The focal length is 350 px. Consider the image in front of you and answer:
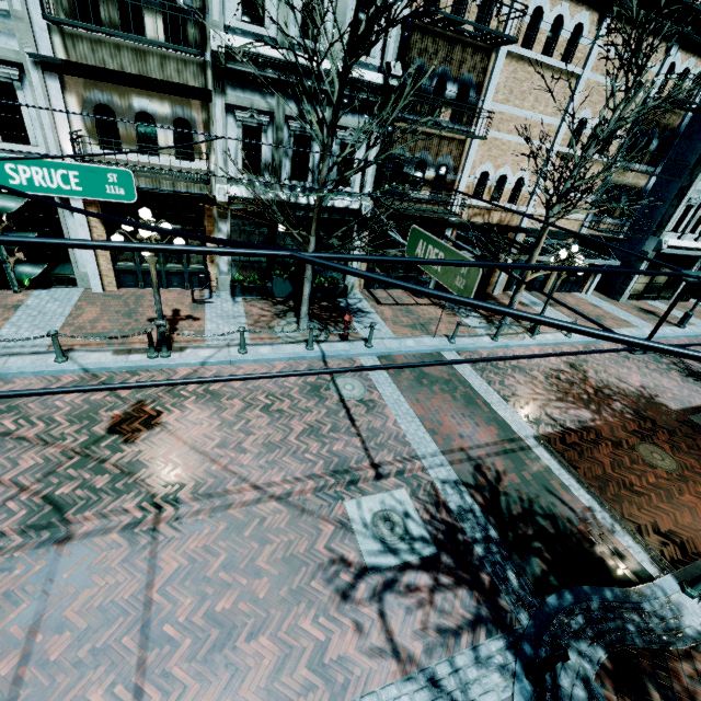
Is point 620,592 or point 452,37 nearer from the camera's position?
point 620,592

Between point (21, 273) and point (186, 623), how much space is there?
4.83 meters

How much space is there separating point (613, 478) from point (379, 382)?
6.22 metres

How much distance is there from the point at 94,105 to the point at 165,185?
2.42m

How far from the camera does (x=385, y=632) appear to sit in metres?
5.12

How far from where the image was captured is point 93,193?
523 cm

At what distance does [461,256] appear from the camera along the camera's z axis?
13.8ft

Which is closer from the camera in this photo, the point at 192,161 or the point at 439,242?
the point at 439,242

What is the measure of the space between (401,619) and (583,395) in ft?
31.4

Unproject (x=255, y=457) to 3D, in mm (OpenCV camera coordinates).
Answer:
(-1987, 2240, 7352)

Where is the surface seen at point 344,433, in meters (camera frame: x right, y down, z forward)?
(-0.14, 1.97, 8.34)

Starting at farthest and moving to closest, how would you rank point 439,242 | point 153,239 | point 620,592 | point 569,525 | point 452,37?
point 452,37 → point 153,239 → point 569,525 → point 620,592 → point 439,242

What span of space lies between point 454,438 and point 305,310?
19.3ft

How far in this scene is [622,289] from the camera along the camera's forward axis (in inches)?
798

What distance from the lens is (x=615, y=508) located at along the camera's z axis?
25.4 ft

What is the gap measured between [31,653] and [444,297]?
663cm

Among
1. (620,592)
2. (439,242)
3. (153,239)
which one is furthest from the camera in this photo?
(153,239)

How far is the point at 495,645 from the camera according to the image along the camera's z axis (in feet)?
17.1

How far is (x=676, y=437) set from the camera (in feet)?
34.0

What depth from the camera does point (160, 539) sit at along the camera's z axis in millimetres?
5695

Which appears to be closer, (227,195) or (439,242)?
(439,242)

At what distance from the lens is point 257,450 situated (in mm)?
7500

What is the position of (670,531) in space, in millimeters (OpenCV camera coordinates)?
(6834, 3867, 7477)
